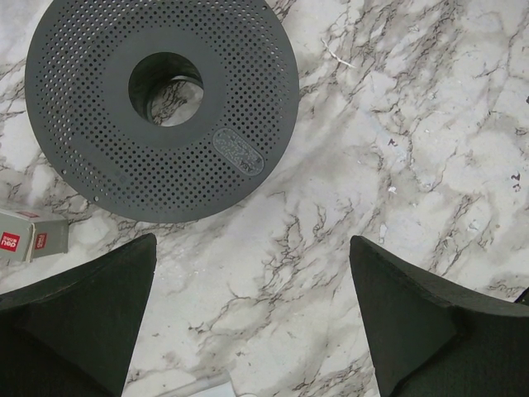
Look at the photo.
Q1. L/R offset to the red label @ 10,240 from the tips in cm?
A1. Left by 18.9 centimetres.

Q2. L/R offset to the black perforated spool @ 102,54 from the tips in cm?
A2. Left by 11.4 centimetres.

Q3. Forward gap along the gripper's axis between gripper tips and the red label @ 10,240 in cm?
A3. 5.4 centimetres.

